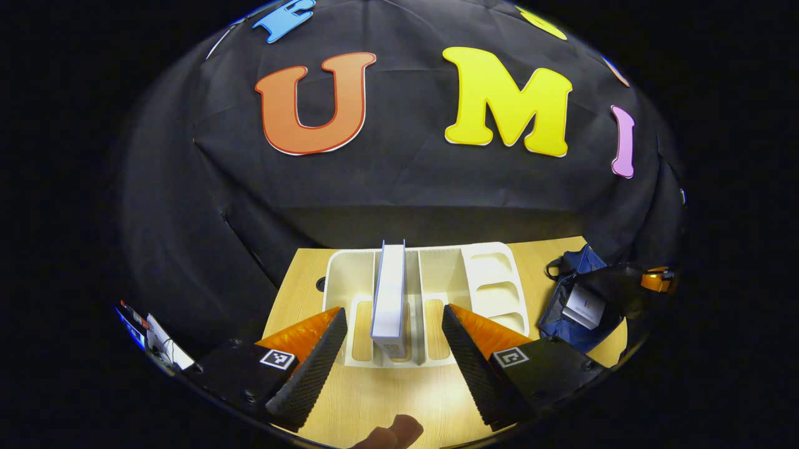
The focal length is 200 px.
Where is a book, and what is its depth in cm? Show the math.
Position in the image: (389, 298)
Endpoints: (373, 301), (405, 300)
Size in the image = √((405 - 373)² + (301 - 300)²) = 32 px
Real size ≈ 3.3 cm
Depth = focal length · real size / size in the image = 200 · 3.3 / 32 = 20.6 cm
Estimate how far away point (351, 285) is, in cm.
40.1
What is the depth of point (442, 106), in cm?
30.3
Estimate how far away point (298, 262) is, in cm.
53.0
